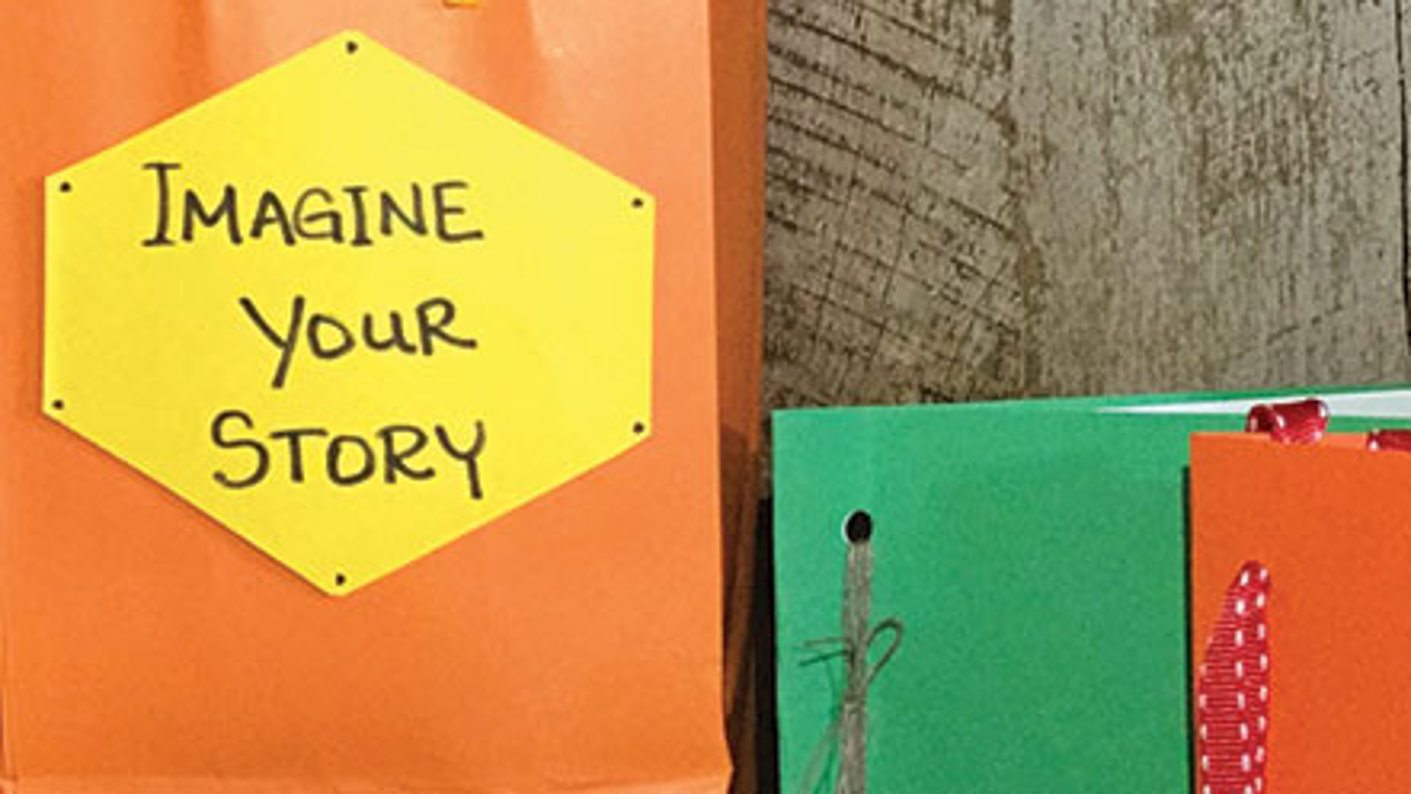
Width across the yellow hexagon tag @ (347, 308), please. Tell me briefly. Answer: 10.7 cm wide.
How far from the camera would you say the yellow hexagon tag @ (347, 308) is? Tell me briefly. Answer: 75.2 cm, roughly.
